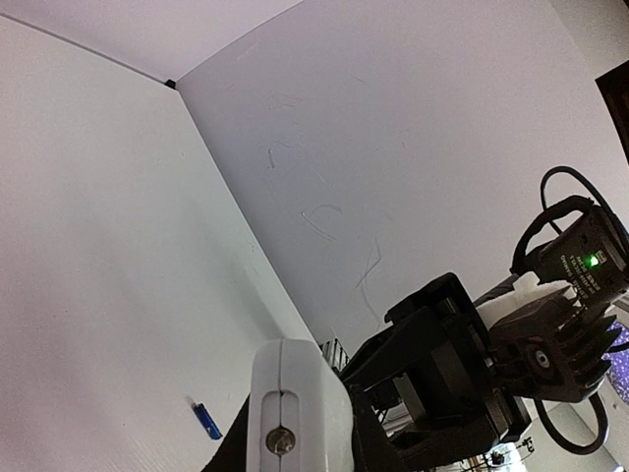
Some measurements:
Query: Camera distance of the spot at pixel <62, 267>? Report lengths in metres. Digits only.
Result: 0.240
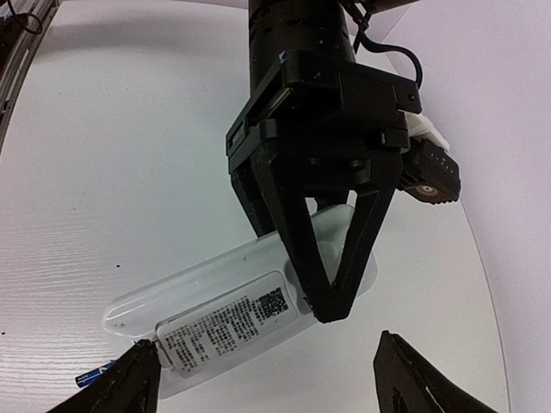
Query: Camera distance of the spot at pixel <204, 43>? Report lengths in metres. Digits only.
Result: 0.411
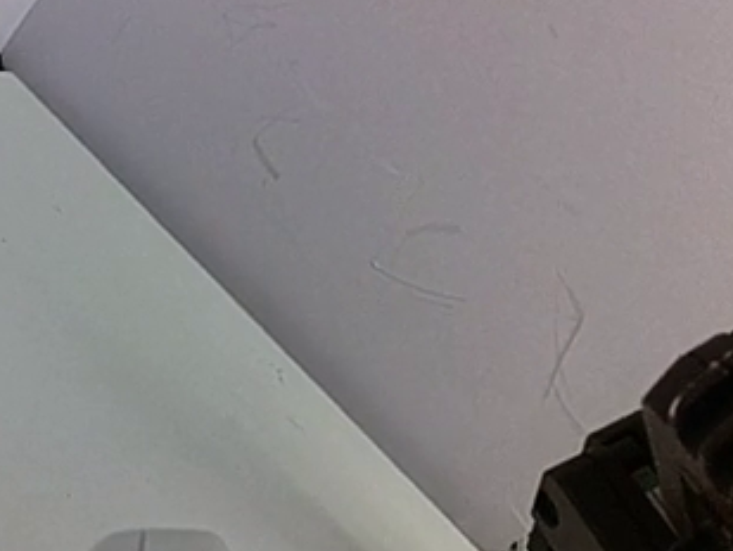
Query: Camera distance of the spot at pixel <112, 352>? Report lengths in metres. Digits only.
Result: 0.528
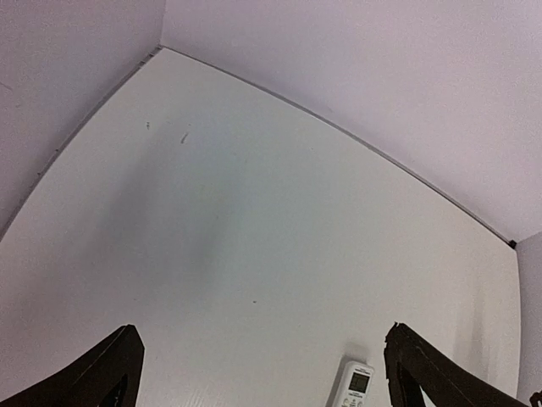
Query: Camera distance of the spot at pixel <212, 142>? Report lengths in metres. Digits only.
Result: 0.446
